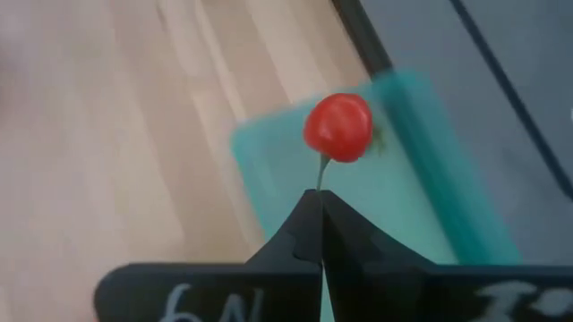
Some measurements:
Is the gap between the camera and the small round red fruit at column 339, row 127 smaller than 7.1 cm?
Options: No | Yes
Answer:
No
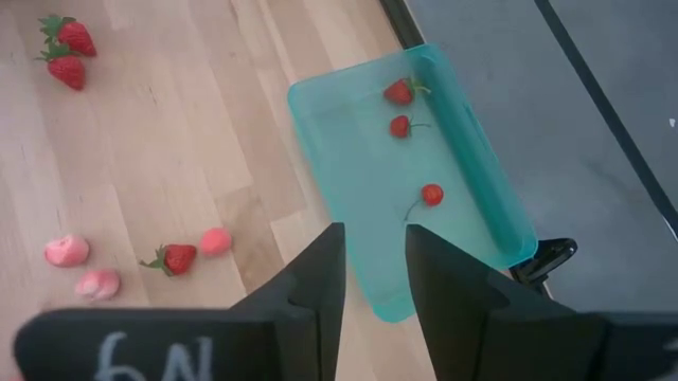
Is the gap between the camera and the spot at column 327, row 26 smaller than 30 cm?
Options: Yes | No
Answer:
No
